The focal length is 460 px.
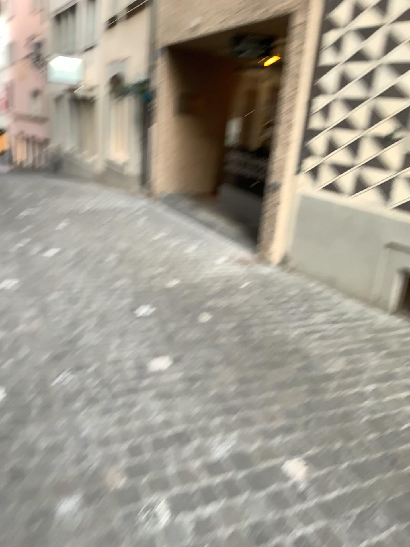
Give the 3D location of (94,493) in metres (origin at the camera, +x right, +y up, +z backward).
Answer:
(-0.42, -0.84, -1.72)

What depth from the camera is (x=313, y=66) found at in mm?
4055

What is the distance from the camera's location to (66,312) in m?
3.29

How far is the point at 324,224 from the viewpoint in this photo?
411cm

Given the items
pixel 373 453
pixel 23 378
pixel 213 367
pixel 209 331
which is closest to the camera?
pixel 373 453

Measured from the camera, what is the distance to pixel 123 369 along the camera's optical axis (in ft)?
8.43

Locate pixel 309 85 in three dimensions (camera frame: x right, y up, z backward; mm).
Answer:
(937, 1684, -4125)

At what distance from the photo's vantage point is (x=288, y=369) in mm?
2688

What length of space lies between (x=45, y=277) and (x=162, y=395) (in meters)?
2.09

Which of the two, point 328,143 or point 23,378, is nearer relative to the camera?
point 23,378

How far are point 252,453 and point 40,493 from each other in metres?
0.86

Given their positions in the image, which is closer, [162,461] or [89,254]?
[162,461]

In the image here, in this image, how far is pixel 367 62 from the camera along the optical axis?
359 cm

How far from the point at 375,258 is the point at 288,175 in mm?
1268

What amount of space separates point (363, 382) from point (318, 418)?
506 millimetres

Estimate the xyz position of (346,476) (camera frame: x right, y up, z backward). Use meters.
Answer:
(0.58, -0.84, -1.88)

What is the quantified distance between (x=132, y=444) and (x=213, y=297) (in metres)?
1.93

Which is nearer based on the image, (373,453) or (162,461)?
(162,461)

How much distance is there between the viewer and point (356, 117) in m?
3.72

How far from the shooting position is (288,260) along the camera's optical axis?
4.60 metres

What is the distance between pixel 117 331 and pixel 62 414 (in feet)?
3.06

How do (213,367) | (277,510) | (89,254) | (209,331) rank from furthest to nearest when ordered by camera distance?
(89,254) > (209,331) > (213,367) > (277,510)

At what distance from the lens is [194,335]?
305cm
